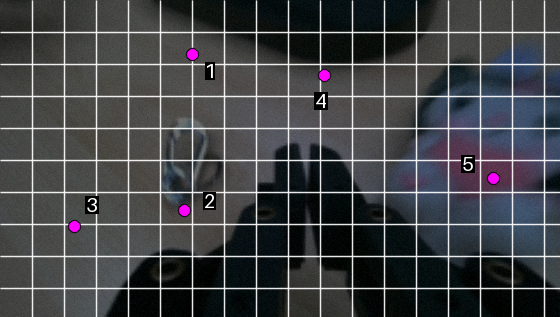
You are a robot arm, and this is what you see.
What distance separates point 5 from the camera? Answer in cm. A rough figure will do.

10

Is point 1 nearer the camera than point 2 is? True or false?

False.

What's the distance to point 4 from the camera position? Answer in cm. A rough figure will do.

20

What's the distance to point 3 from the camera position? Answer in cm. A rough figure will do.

16

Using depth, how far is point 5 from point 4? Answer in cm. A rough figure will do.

13

